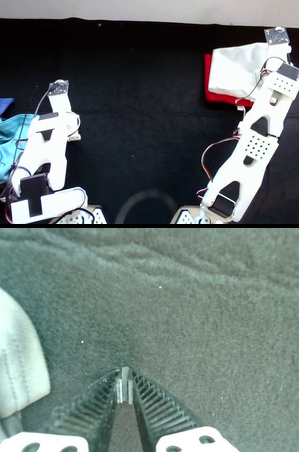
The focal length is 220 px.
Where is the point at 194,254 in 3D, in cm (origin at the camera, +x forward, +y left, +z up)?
(14.0, -2.8, 5.4)

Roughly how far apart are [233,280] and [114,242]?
0.262 ft

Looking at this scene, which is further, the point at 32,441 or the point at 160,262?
the point at 160,262

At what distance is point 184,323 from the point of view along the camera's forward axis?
0.148 m

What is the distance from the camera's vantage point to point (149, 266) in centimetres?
14.0

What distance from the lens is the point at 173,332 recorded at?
0.488 feet

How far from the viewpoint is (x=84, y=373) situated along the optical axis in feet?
0.482

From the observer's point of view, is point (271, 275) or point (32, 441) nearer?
point (32, 441)

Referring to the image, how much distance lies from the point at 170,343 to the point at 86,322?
2.25 inches

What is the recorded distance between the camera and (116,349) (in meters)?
0.146

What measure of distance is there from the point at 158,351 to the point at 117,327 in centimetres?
3.1

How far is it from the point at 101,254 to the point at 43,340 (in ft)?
0.215

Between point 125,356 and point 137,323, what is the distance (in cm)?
2.4

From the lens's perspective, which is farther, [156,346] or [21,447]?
[156,346]

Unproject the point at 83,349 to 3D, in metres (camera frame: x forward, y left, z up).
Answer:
(0.144, 0.043, -0.006)

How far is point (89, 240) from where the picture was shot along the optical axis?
0.431ft

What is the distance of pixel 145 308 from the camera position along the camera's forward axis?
0.469ft

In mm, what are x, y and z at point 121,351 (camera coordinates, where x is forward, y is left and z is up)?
(146, 19, -7)

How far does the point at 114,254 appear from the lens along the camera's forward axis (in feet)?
0.445

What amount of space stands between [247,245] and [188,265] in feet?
0.128

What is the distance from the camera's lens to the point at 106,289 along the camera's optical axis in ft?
0.451
